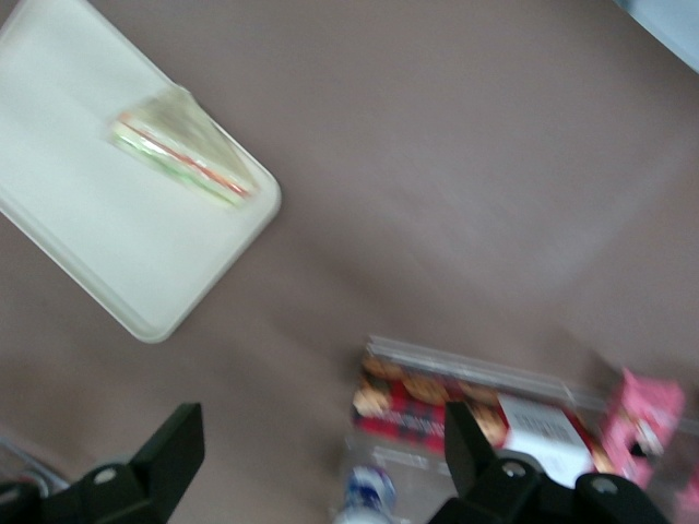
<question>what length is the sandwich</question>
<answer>~13.8 centimeters</answer>
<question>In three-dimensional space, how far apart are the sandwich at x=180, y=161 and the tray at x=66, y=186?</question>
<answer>~20.4 centimeters</answer>
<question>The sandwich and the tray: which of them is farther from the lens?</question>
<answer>The tray</answer>
